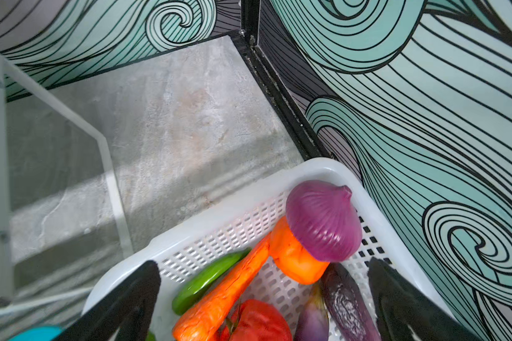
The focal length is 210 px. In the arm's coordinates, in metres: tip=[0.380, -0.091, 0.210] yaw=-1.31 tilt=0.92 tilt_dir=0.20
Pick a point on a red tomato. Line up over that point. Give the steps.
Red tomato: at (258, 322)
Where the gripper would land: (247, 265)
Gap right in the picture ≈ 0.010 m
Gap up in the picture ≈ -0.044 m
Picture right, in the arm's axes = (cos(yaw), sin(yaw)) = (cos(-1.31), sin(-1.31)) = (0.258, -0.966)
Picture up, in the arm's axes = (-sin(yaw), cos(yaw)) = (0.966, 0.258)
Move = gap right * picture right + gap up * picture up = 0.010 * (0.258, -0.966) + (-0.044) * (0.966, 0.258) = (-0.040, -0.021) m
Target = tip + move = (0.380, -0.091) + (-0.040, -0.021) = (0.340, -0.112) m
Length of the move = sqrt((-0.040)^2 + (-0.021)^2) = 0.045 m
Lined up already (within 0.02 m)? 0.045 >= 0.02, so no
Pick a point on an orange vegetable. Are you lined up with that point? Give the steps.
Orange vegetable: at (297, 258)
Where the gripper would land: (247, 265)
Gap right in the picture ≈ 0.049 m
Gap up in the picture ≈ 0.006 m
Picture right, in the arm's axes = (cos(yaw), sin(yaw)) = (cos(-1.31), sin(-1.31)) = (0.258, -0.966)
Picture up, in the arm's axes = (-sin(yaw), cos(yaw)) = (0.966, 0.258)
Move = gap right * picture right + gap up * picture up = 0.049 * (0.258, -0.966) + 0.006 * (0.966, 0.258) = (0.018, -0.046) m
Target = tip + move = (0.380, -0.091) + (0.018, -0.046) = (0.398, -0.137) m
Length of the move = sqrt(0.018^2 + (-0.046)^2) = 0.049 m
Lined up (within 0.02 m)? 0.049 >= 0.02, so no
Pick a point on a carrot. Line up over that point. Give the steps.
Carrot: at (233, 287)
Where the gripper would land: (247, 265)
Gap right in the picture ≈ -0.016 m
Gap up in the picture ≈ -0.021 m
Picture right, in the arm's axes = (cos(yaw), sin(yaw)) = (cos(-1.31), sin(-1.31)) = (0.258, -0.966)
Picture up, in the arm's axes = (-sin(yaw), cos(yaw)) = (0.966, 0.258)
Move = gap right * picture right + gap up * picture up = -0.016 * (0.258, -0.966) + (-0.021) * (0.966, 0.258) = (-0.024, 0.010) m
Target = tip + move = (0.380, -0.091) + (-0.024, 0.010) = (0.356, -0.081) m
Length of the move = sqrt((-0.024)^2 + 0.010^2) = 0.026 m
Lined up already (within 0.02 m)? 0.026 >= 0.02, so no
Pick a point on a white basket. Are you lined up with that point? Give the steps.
White basket: at (239, 208)
Where the gripper would land: (247, 265)
Gap right in the picture ≈ -0.010 m
Gap up in the picture ≈ 0.046 m
Picture right, in the arm's axes = (cos(yaw), sin(yaw)) = (cos(-1.31), sin(-1.31)) = (0.258, -0.966)
Picture up, in the arm's axes = (-sin(yaw), cos(yaw)) = (0.966, 0.258)
Move = gap right * picture right + gap up * picture up = -0.010 * (0.258, -0.966) + 0.046 * (0.966, 0.258) = (0.042, 0.022) m
Target = tip + move = (0.380, -0.091) + (0.042, 0.022) = (0.422, -0.069) m
Length of the move = sqrt(0.042^2 + 0.022^2) = 0.047 m
Lined up (within 0.02 m)? 0.047 >= 0.02, so no
